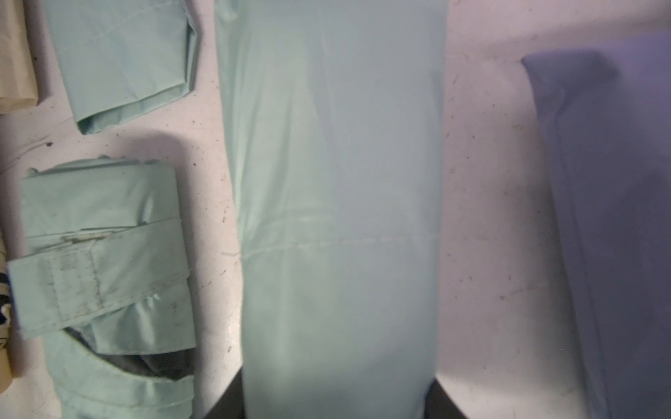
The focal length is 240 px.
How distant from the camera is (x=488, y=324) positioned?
4.25 inches

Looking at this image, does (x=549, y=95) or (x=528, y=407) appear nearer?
(x=549, y=95)

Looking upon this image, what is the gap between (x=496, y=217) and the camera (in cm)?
10.9

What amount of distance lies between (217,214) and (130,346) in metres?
0.064

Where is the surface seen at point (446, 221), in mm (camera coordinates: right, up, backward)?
(55, -6, -112)

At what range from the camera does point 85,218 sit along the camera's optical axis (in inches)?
3.98

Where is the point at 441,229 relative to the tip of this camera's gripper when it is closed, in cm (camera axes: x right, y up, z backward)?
(5.2, 4.1, -1.7)

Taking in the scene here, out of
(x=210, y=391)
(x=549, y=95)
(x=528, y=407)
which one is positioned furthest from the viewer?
(x=210, y=391)

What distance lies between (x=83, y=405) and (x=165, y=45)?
0.542 ft

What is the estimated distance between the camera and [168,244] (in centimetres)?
11.5

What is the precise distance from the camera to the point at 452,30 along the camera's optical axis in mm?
114

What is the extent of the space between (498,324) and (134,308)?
0.163m

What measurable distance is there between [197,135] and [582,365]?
0.213m

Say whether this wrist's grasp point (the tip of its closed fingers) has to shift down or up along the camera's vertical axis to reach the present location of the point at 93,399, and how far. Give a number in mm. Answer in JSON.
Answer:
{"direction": "down", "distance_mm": 25}

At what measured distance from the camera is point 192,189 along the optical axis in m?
0.134

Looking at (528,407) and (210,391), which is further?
(210,391)

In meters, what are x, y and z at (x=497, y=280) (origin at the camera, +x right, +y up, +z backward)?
(0.077, -0.031, -0.108)

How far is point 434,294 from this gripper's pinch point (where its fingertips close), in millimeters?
52

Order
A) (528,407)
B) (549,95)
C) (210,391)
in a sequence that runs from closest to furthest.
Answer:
(549,95)
(528,407)
(210,391)

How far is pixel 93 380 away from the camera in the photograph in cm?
9.9

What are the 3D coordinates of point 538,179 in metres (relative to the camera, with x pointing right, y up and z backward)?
(0.094, 0.012, -0.106)

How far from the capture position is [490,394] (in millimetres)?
107

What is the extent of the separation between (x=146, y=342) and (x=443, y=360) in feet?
0.443

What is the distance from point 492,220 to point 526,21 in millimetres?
88

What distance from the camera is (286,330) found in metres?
0.066

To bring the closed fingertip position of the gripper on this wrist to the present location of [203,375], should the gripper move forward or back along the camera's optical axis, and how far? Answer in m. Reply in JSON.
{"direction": "forward", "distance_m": 0.035}

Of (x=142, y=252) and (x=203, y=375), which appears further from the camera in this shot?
(x=203, y=375)
